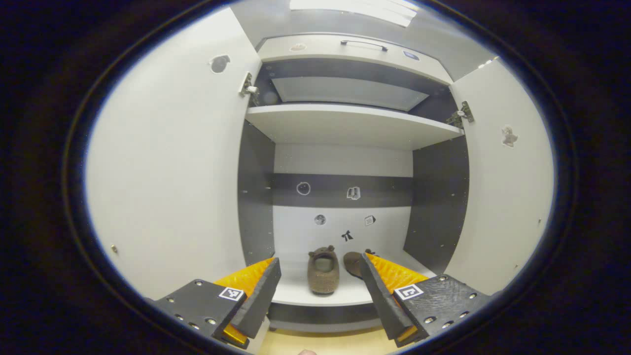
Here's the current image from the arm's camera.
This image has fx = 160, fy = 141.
Find the depth of the point at (359,197). (Unit: metres) Round it.
That's 0.53 meters.
Find the distance between the point at (311,181) and the camera. (Unit: metres) Round it.
0.53 meters or so.
Could you estimate how far the point at (311,191) is from the camera, in metres? Round it.
Somewhere near 0.53 meters.
How far does the camera sit from the point at (271,106), in metres? Round it.
0.27 meters.
I'd like the distance from the camera to the point at (238,170). (Unit: metres) Round it.
Estimated at 0.28 meters.
